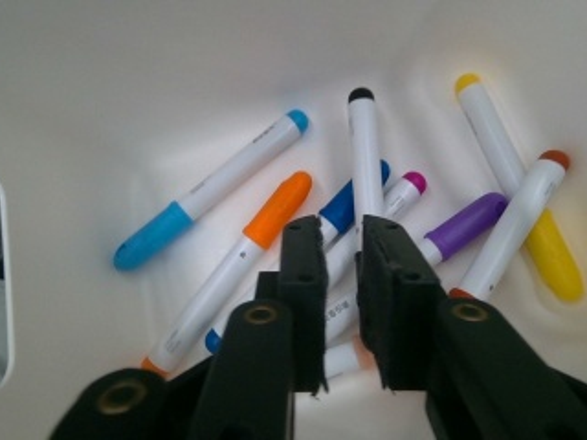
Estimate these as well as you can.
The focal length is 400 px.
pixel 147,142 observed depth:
9.1 in
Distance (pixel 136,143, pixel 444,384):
8.3 in
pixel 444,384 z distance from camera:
2.8 in
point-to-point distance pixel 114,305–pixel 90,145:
3.3 in
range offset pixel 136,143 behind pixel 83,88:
1.7 in
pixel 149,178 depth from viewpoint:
9.5 in
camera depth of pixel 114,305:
8.2 in
